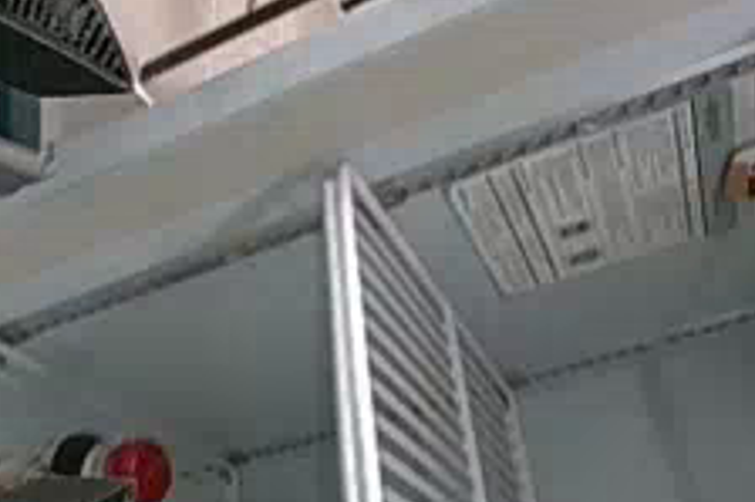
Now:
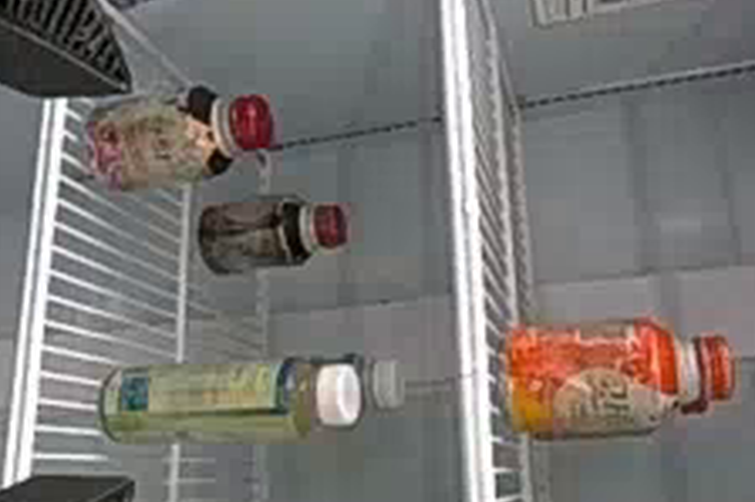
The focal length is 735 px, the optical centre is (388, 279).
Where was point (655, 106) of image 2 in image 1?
[674, 364]
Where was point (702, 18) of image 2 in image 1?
[701, 264]
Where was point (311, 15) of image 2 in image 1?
[235, 322]
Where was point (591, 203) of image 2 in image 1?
[621, 494]
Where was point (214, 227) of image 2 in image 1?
out of view
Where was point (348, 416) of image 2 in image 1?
out of view
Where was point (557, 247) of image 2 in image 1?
out of view
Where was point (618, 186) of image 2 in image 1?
[650, 469]
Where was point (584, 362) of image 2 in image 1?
out of view
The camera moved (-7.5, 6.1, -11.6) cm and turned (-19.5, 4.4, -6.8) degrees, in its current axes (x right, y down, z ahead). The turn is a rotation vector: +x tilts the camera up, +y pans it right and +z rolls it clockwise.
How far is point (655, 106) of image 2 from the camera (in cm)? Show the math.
Same point in image 1: (674, 364)
Lens distortion: small
Without the rotation = (674, 364) rotated by (19.5, -4.4, 6.8) degrees = (616, 142)
Shift in x = 616 − 655 = -39 px
Pixels from centre = 616 − 388 = 228 px
Depth = (focal length × move right − pixels from centre × move ahead) / shift = (735 × (-7.5) − 228 × (-11.6)) / (-39) = (-5512.5 − (-2644.8)) / (-39) = -2867.7 / (-39) = 73.5 cm
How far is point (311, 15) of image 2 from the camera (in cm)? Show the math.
Same point in image 1: (235, 322)
Lens distortion: small
Without the rotation = (235, 322) rotated by (19.5, -4.4, 6.8) degrees = (178, 41)
Shift in x = 178 − 311 = -133 px
Pixels from centre = 178 − 388 = -210 px
Depth = (focal length × move right − pixels from centre × move ahead) / shift = (735 × (-7.5) − (-210) × (-11.6)) / (-133) = (-5512.5 − 2436) / (-133) = -7948.5 / (-133) = 59.8 cm
